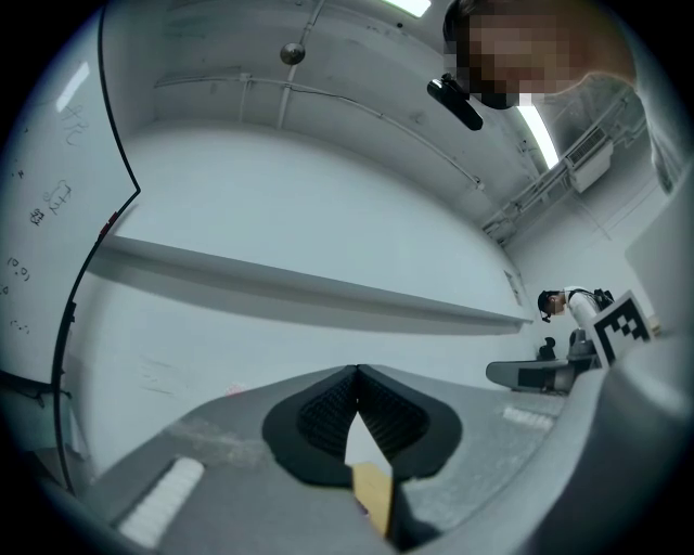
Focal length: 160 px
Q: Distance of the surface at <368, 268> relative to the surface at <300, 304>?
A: approx. 33.3 cm
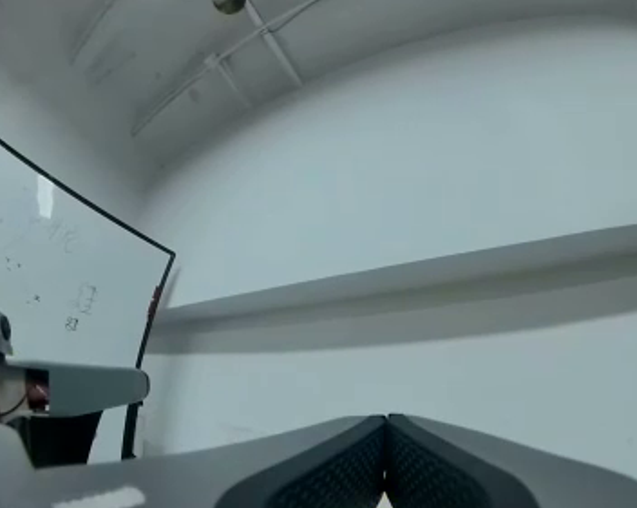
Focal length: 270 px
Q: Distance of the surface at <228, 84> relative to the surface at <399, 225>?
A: approx. 185.8 cm
